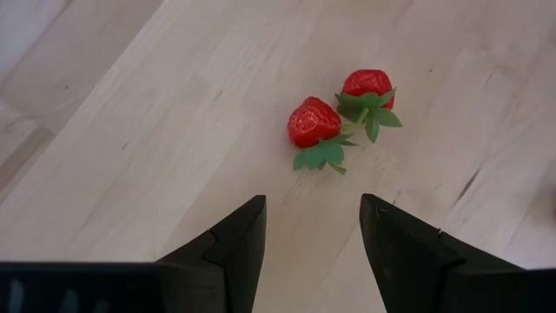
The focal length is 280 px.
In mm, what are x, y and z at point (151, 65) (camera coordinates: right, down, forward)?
(-81, -60, 177)

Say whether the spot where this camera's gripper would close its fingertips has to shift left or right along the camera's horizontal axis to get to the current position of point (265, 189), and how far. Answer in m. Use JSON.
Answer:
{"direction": "left", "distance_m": 0.019}

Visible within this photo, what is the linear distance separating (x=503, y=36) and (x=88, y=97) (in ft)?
0.928

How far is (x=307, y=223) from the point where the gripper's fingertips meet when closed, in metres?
0.069

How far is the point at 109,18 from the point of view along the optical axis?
0.583ft

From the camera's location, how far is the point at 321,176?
179mm

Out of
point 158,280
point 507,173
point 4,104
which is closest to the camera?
point 158,280

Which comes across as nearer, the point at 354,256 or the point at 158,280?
the point at 158,280

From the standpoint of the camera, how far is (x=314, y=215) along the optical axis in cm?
17.6

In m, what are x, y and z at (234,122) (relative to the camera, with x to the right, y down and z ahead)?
(-0.029, -0.024, 0.177)

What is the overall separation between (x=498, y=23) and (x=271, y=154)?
18.8 centimetres

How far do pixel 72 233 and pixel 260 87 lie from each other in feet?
0.465

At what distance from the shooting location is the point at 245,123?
178 mm

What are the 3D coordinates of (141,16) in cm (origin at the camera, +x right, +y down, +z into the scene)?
(-9.0, -9.2, 17.9)

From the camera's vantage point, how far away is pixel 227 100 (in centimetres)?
17.8

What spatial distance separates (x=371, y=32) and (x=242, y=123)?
0.108 m

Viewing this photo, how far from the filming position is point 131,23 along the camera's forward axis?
178 millimetres

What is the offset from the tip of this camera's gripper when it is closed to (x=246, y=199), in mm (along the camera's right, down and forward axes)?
(-31, 5, 64)

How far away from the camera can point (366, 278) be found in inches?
6.86

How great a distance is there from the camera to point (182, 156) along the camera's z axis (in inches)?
6.80

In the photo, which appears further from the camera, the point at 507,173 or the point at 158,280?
the point at 507,173

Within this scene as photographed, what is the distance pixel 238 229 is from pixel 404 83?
160mm

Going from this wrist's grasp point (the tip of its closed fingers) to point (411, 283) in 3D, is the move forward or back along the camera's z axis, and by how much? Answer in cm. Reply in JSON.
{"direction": "back", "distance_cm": 3.8}

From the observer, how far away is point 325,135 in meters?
0.158

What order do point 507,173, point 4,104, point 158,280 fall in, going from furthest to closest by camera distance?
point 507,173
point 4,104
point 158,280

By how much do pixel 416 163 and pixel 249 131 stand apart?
0.363 ft
